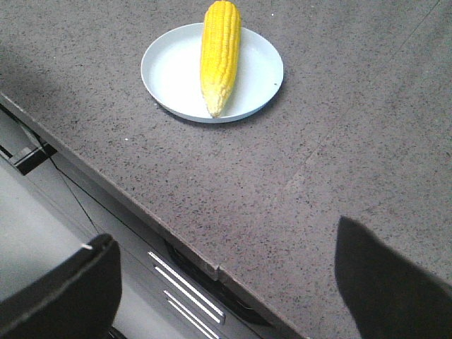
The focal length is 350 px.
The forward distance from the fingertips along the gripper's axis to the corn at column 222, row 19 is 38.2 centimeters.
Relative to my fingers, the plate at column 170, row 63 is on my left.
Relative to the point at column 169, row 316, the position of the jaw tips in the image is higher.
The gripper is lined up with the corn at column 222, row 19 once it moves 0.8 centimeters to the left and 8.4 centimeters up.
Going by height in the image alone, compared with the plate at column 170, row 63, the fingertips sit lower.
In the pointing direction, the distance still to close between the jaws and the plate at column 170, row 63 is 39.2 centimeters.
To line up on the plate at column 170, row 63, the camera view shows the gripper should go up.
